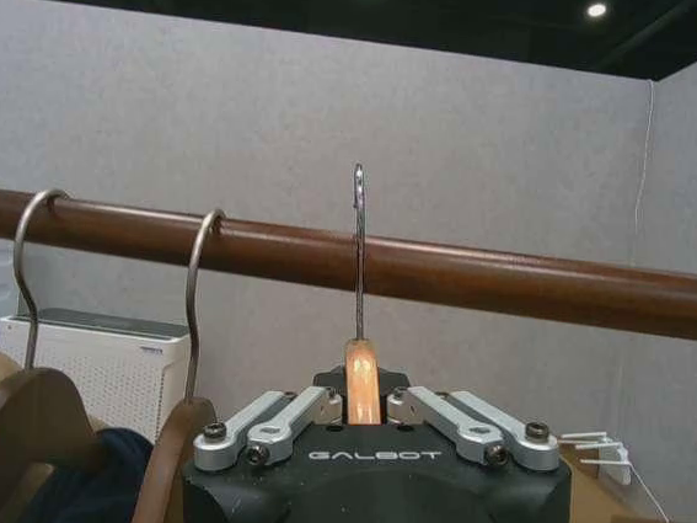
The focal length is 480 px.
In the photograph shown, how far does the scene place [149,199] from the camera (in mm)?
1825

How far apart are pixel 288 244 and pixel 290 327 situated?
1.704m

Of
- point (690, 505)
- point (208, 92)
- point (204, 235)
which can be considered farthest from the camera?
point (208, 92)

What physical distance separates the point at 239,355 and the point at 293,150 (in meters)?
0.815

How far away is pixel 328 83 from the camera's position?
184.3cm

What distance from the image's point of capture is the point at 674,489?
5.028 ft

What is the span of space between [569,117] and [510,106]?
239mm

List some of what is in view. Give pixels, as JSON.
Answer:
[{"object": "pale wooden hanger", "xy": [364, 383]}, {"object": "metal hook", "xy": [359, 236]}]

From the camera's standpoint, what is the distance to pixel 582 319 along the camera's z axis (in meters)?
0.175

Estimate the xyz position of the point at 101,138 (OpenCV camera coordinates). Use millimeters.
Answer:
(-939, -468, 1804)

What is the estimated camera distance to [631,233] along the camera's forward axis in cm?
192.6

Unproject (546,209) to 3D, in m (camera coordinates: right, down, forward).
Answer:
(0.774, -0.202, 1.903)

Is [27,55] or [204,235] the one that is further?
[27,55]

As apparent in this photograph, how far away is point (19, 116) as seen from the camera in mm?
1783

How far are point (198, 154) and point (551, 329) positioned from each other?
1514mm

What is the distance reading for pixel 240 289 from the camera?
72.44 inches

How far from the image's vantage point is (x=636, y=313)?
16.6cm
